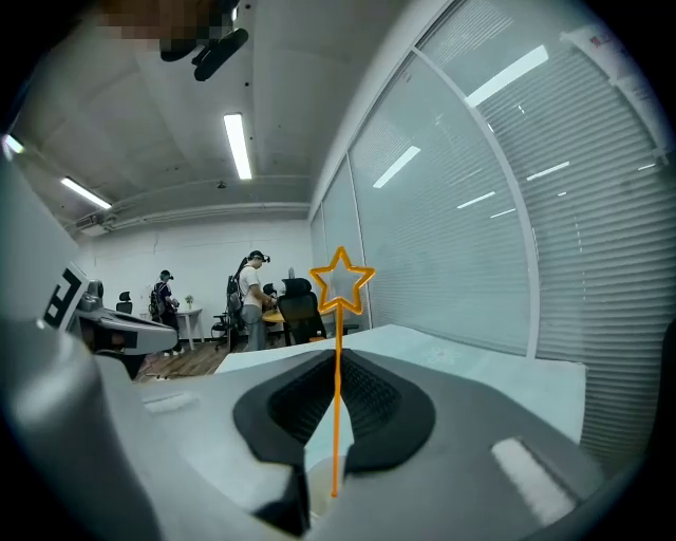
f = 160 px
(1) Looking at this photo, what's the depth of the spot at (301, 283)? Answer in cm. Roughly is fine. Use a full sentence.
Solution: Relative to the camera, the spot at (301, 283) sits at a depth of 153cm.
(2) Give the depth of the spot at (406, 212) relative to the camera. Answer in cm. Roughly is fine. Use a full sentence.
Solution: The camera's distance to the spot at (406, 212) comes out to 86cm.
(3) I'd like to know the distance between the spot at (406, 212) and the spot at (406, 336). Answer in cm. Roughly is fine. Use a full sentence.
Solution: Measured in 3D, the distance from the spot at (406, 212) to the spot at (406, 336) is 69cm.
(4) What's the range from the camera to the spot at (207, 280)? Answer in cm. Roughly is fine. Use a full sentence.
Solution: From the lens, the spot at (207, 280) is about 293cm away.
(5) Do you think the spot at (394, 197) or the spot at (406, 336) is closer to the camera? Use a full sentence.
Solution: Checking the spot at (394, 197) against the spot at (406, 336), the one with less depth is the spot at (406, 336).
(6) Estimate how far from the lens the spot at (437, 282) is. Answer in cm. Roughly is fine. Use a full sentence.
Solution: Relative to the camera, the spot at (437, 282) sits at a depth of 70cm.
